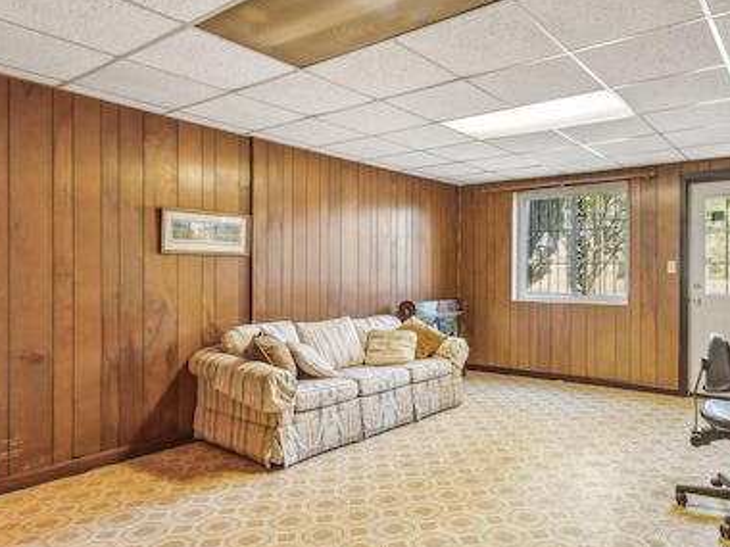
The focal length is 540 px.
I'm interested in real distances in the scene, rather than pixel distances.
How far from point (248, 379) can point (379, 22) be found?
238cm

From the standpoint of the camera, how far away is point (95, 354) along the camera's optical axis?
12.7 feet

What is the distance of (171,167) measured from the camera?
424cm

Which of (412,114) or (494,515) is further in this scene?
(412,114)

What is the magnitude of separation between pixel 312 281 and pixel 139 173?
5.76 ft

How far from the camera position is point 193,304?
14.3 feet

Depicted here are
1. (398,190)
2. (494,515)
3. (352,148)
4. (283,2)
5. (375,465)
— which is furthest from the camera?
(398,190)

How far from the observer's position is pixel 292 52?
286cm

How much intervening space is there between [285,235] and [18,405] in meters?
2.29

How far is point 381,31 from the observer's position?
255cm

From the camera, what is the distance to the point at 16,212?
11.6 ft

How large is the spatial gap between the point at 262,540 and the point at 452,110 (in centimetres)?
283

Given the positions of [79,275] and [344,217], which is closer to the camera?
[79,275]

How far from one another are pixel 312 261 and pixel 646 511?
3486 millimetres

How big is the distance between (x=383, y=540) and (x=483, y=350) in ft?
14.4

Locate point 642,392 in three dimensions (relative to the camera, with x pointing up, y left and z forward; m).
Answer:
(-1.25, -2.91, 5.29)

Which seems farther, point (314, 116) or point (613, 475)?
point (314, 116)

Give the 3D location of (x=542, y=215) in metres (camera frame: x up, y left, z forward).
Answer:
(0.70, -2.18, 6.35)

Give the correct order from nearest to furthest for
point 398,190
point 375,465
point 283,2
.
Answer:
point 283,2, point 375,465, point 398,190

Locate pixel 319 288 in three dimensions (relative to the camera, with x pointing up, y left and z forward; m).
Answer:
(-0.15, 0.40, 5.28)

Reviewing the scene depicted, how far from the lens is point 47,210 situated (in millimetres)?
3654

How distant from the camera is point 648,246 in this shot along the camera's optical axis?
536 centimetres

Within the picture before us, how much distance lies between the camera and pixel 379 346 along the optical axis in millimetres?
4937
